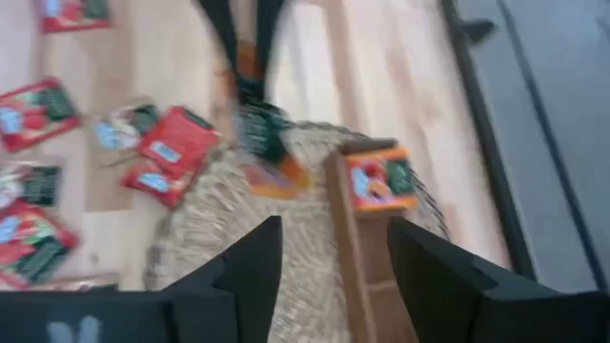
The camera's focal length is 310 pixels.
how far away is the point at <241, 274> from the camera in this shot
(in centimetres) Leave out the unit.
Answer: 6.5
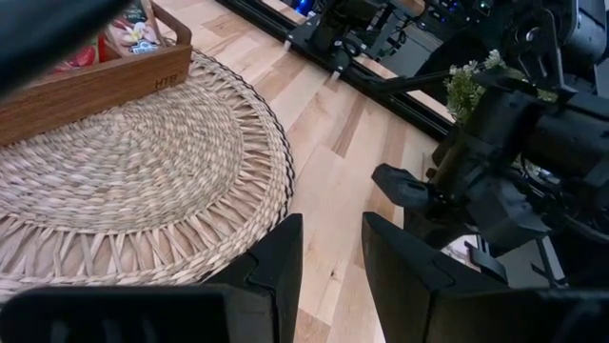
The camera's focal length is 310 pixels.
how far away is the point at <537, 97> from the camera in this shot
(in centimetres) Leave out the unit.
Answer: 26.6
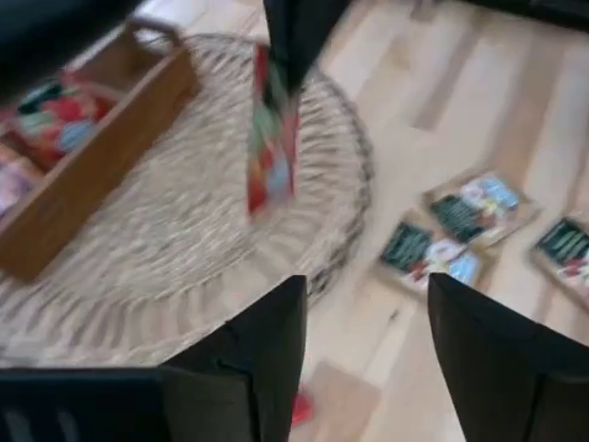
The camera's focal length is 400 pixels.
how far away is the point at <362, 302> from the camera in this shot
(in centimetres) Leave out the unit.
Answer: 28.6
